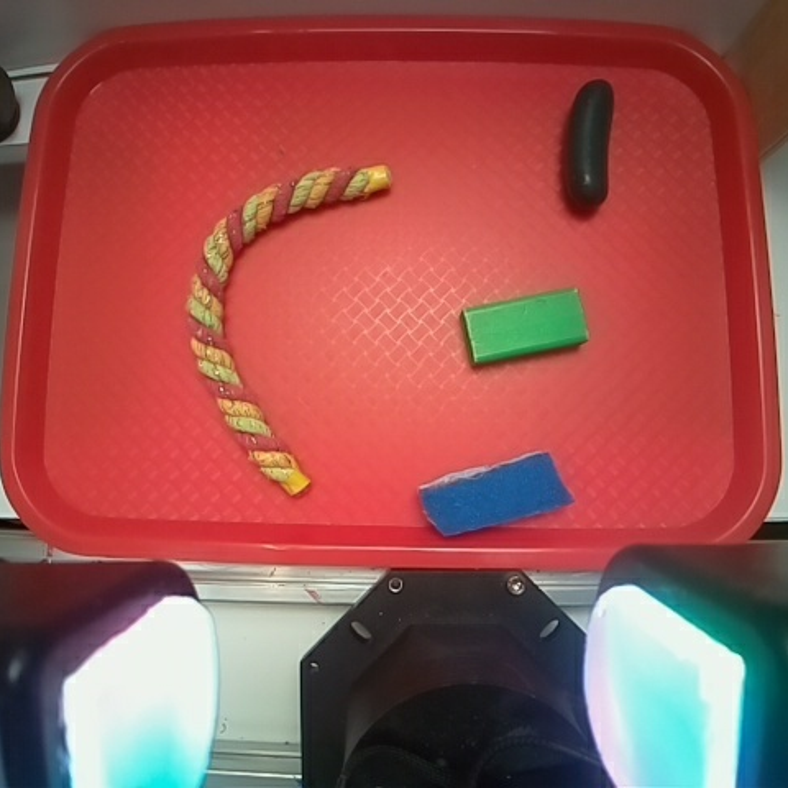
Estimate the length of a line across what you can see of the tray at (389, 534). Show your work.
Real size ≈ 39.3 cm
Edge pixels: (13, 289), (765, 297)
Apparent size = √((765 − 13)² + (297 − 289)²) = 752 px
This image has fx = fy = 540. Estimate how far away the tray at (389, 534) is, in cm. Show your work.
Distance = focal length × real size ÷ apparent size = 540 × 39.3 ÷ 752 = 28.2 cm
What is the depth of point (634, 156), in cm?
28.9
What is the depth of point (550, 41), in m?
0.288
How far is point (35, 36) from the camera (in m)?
0.292
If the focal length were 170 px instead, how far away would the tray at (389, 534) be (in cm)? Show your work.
Distance = focal length × real size ÷ apparent size = 170 × 39.3 ÷ 752 = 8.9 cm
